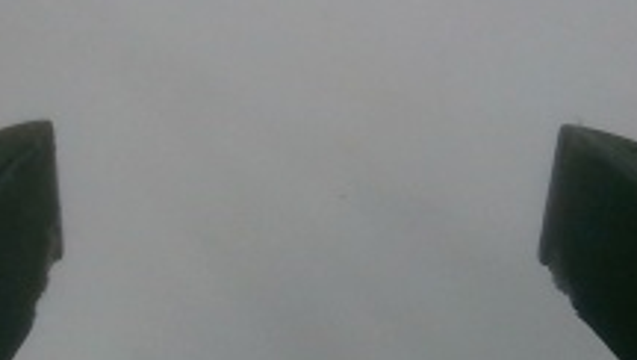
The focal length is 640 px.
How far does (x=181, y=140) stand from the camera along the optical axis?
0.26 meters

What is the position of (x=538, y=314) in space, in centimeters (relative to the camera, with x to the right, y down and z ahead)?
(7.2, 4.4, 23.0)

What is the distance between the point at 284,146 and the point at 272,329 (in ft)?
0.26

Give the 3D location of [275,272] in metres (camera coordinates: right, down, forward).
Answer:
(-0.016, 0.032, 0.228)

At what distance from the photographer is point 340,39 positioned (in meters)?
0.30

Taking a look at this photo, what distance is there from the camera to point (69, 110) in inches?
10.30

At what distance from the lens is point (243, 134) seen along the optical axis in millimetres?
264

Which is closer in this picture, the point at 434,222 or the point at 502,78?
the point at 434,222

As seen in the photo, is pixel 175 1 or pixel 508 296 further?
pixel 175 1

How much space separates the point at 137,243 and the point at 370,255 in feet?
0.27

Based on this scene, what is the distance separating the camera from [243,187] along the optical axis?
0.25 m

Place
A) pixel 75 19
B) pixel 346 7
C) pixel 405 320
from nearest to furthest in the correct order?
pixel 405 320 → pixel 75 19 → pixel 346 7

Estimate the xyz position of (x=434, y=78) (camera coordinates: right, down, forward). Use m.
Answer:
(0.052, -0.047, 0.295)

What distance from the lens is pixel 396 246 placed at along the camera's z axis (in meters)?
0.24

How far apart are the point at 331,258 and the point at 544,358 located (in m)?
0.07

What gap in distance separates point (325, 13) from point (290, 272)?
0.477 feet

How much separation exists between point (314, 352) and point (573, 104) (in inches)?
6.48

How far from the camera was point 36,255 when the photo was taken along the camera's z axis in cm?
8.5

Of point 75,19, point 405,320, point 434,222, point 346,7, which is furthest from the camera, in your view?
point 346,7

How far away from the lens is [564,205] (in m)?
0.10

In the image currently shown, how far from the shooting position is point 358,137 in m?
0.27

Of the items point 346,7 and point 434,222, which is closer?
point 434,222

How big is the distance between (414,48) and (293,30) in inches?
2.28
